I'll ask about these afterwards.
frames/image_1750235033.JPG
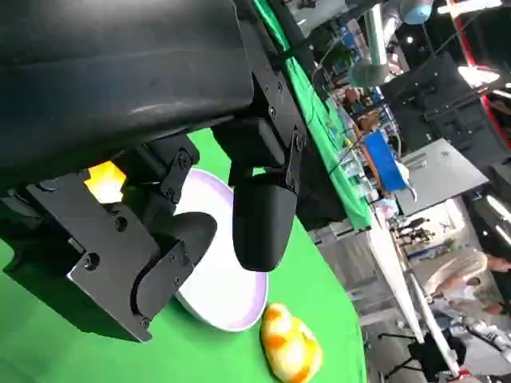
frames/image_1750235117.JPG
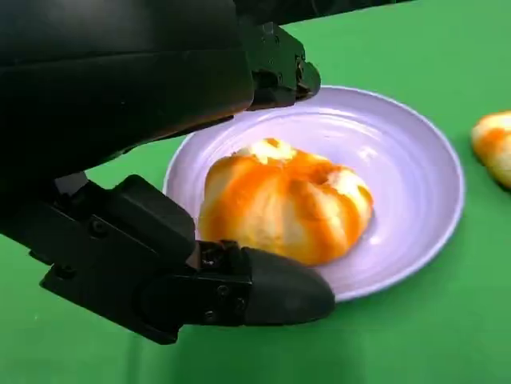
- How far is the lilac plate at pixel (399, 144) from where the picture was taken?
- 0.25m
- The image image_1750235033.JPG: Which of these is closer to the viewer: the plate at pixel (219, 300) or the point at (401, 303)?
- The plate at pixel (219, 300)
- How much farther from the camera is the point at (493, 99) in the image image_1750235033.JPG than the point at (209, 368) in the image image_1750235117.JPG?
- 4.69m
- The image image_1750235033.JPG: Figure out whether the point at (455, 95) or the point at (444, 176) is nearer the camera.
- The point at (444, 176)
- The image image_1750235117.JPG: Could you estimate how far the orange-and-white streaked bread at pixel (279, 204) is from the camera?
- 0.17m
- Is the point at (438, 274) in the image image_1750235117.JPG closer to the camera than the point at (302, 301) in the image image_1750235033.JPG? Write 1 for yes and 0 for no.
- 1
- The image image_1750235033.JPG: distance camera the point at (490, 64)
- 4.69m
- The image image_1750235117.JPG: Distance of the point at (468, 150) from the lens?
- 0.24m
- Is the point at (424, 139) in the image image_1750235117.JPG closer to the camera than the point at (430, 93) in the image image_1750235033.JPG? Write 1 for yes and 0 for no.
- 1
